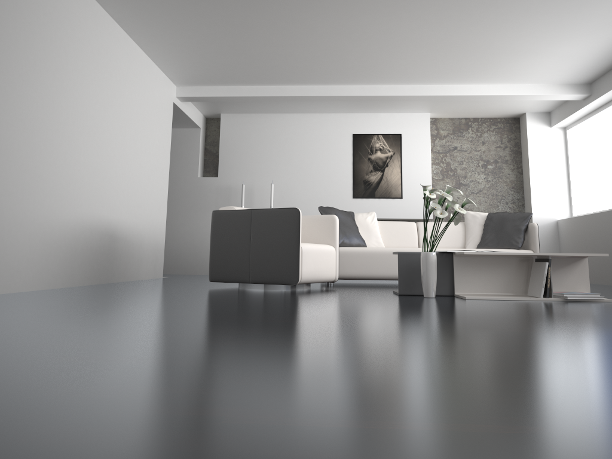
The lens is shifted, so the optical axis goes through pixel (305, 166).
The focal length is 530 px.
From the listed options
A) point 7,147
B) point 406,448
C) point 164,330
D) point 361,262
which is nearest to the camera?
point 406,448

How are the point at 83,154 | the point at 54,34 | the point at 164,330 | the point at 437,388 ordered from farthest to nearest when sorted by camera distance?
1. the point at 83,154
2. the point at 54,34
3. the point at 164,330
4. the point at 437,388

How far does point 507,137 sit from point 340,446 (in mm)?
8196

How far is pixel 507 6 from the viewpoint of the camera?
185 inches

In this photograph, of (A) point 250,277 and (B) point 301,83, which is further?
(B) point 301,83

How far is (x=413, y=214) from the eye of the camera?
785 centimetres

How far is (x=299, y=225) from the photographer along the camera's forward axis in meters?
4.18

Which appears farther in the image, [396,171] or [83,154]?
[396,171]

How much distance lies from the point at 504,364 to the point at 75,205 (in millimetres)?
3884

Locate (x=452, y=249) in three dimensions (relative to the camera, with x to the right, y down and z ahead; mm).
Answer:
(1498, 853, 5395)

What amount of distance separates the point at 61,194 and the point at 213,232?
1247 mm

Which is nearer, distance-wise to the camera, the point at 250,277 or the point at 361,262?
the point at 250,277

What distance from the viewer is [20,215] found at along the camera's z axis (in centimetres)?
360

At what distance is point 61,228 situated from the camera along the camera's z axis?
4.14 metres

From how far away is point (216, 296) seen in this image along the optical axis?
3452 millimetres

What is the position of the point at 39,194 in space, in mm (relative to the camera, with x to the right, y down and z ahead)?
(-1940, 205, 3833)

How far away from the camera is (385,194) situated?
7.92m

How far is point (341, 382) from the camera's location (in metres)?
1.08

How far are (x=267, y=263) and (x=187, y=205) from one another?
4126 millimetres

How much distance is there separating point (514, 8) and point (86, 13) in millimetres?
3772

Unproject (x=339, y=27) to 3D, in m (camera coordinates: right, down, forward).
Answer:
(0.33, -1.37, 5.17)

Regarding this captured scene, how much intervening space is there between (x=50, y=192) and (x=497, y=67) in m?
4.91

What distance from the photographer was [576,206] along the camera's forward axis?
7.67 metres
